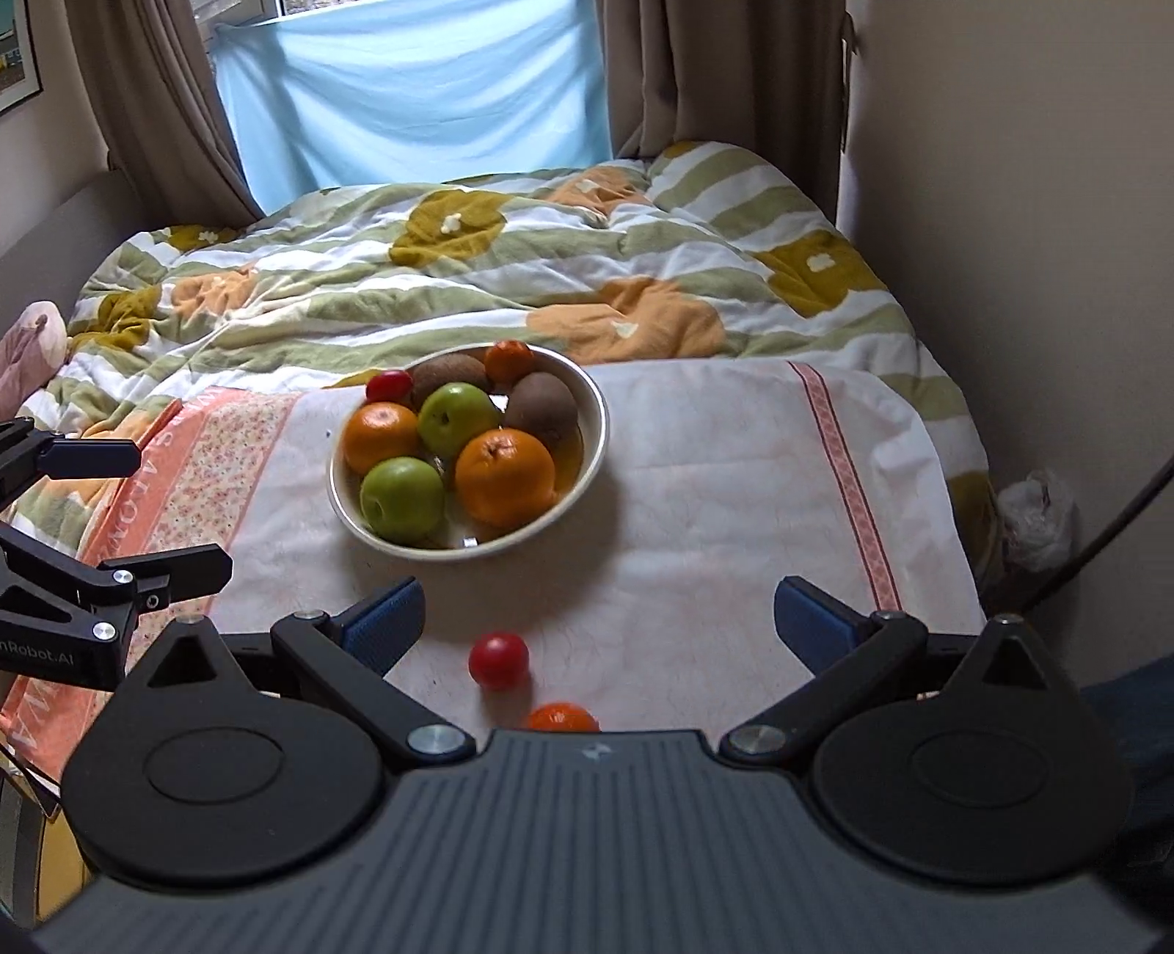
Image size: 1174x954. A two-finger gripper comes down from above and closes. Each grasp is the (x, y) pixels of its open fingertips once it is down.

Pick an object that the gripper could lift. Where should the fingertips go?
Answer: [[461, 692], [544, 641]]

